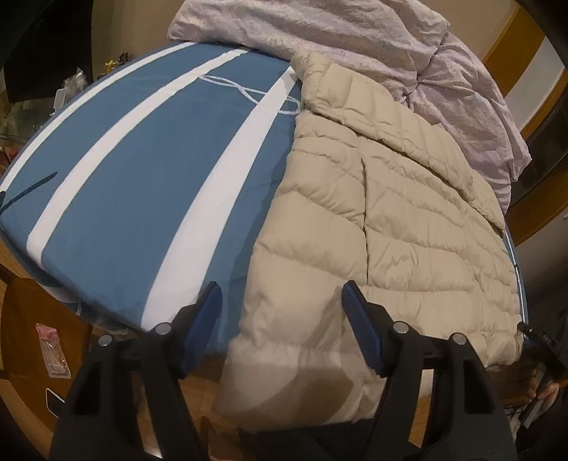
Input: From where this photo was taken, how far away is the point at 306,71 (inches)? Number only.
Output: 10.0
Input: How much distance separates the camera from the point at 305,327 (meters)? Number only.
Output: 0.101
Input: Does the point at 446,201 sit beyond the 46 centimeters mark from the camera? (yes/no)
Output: no
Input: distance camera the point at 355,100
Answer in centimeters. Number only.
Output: 25.6
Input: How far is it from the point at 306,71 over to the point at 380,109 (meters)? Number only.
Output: 0.124
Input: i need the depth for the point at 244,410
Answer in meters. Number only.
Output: 0.077
